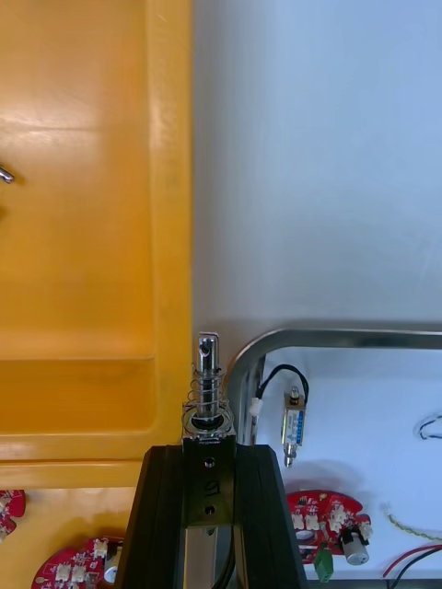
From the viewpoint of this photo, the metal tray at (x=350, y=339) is 8.0 in away.
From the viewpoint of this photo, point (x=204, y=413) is 3.8 in away.
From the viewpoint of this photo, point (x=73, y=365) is 8.7 in away.
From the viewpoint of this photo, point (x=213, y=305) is 8.9 in away.
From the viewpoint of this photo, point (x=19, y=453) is 6.7 in away.
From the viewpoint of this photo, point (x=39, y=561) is 10.4 in away.
